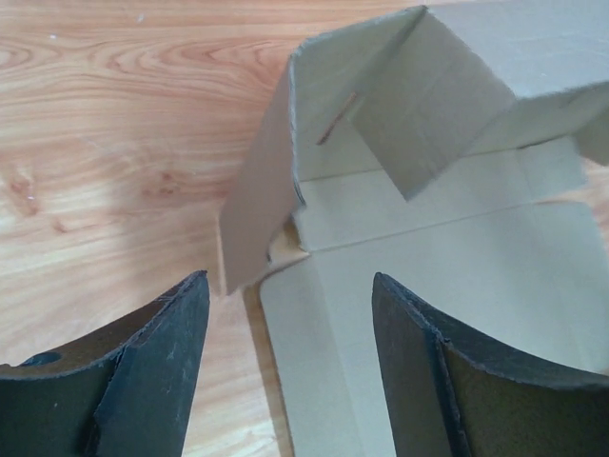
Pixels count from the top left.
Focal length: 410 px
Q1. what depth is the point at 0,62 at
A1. 27.0 cm

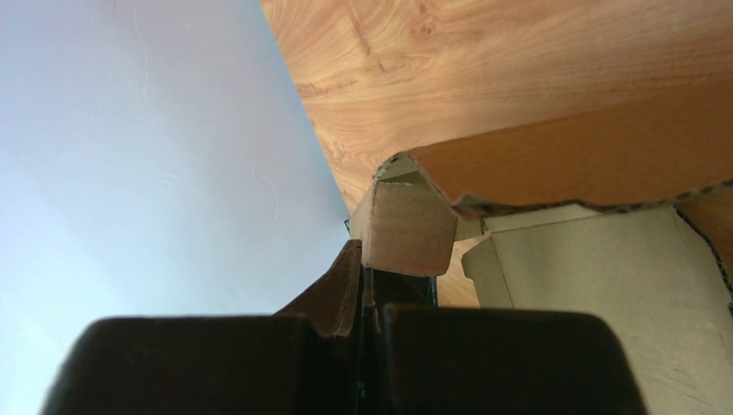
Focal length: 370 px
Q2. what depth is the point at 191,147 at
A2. 59.6 cm

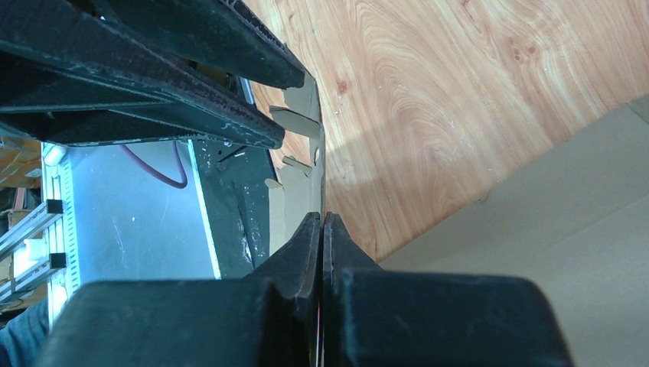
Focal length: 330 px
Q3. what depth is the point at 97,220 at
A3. 58.5 cm

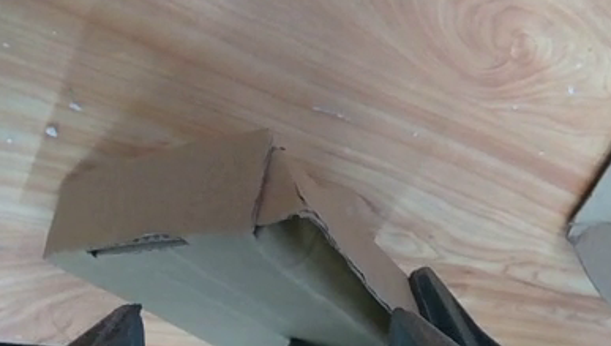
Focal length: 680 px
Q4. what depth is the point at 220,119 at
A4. 22.2 cm

